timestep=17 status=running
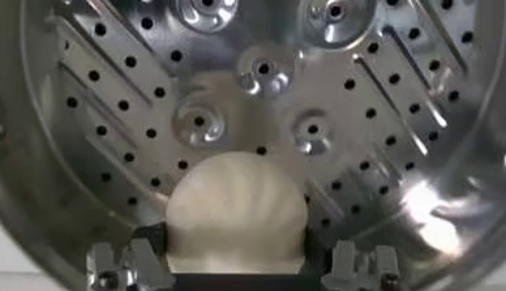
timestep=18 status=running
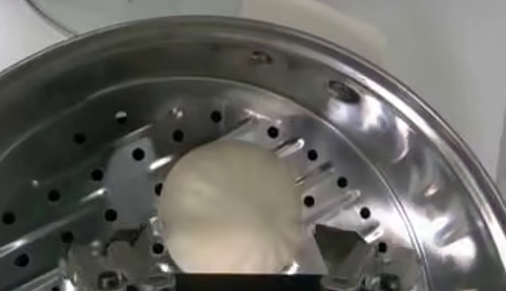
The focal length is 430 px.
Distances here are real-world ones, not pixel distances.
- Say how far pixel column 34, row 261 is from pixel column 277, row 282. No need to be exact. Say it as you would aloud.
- fifteen centimetres
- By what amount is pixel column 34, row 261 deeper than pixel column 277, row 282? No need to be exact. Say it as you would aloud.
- seven centimetres
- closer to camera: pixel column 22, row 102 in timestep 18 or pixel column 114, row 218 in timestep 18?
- pixel column 22, row 102 in timestep 18
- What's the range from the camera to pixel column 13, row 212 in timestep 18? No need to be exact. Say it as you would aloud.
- twenty-three centimetres
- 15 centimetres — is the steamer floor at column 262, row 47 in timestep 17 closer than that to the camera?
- no
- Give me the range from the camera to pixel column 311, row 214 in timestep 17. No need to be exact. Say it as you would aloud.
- thirty-one centimetres
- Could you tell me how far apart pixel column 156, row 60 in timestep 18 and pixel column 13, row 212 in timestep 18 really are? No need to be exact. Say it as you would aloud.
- twelve centimetres
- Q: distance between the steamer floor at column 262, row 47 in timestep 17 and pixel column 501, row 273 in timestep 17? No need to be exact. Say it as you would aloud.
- forty-seven centimetres
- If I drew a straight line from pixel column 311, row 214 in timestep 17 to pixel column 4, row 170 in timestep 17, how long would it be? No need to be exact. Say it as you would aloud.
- twenty centimetres
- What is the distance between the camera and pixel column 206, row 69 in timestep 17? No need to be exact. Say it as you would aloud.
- twenty-six centimetres
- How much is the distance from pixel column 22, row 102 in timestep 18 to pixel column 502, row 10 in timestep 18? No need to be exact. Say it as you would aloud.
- fifty-one centimetres
